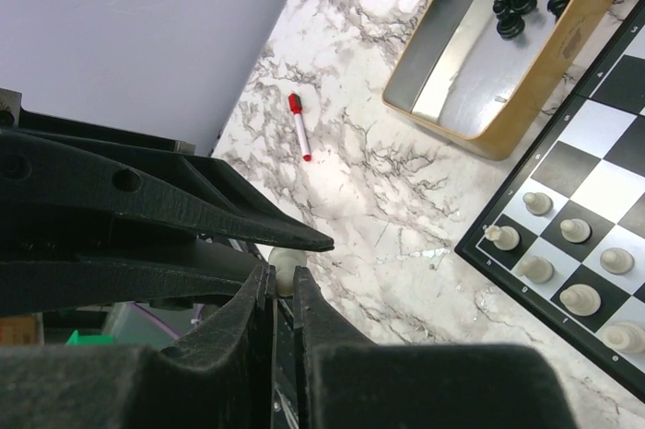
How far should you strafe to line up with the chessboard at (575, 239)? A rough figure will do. right 7 in
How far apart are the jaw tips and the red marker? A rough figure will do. 17 in
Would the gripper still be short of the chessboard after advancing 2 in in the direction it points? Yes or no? yes
